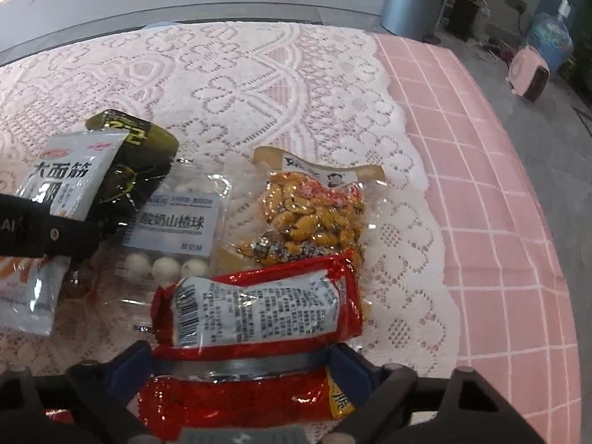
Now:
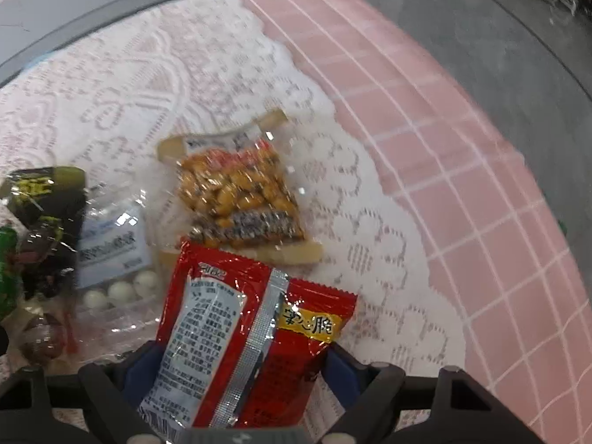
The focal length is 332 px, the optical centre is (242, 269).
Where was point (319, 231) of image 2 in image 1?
[373, 292]
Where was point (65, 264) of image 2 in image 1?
[124, 217]
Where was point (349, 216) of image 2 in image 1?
[405, 290]
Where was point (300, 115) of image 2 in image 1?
[396, 179]
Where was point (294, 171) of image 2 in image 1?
[373, 227]
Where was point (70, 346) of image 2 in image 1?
[92, 295]
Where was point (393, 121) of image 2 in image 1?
[474, 219]
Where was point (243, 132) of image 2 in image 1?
[340, 172]
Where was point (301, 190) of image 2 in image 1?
[372, 248]
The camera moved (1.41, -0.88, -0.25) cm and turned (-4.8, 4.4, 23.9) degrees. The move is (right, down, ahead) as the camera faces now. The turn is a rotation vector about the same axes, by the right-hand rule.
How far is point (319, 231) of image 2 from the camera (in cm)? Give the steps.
In image 1: (373, 292)
Lens distortion: too large to triangulate
Estimated depth: about 19.9 cm
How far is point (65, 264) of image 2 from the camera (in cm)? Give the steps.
In image 1: (124, 217)
Lens distortion: too large to triangulate
Estimated depth: about 18.1 cm
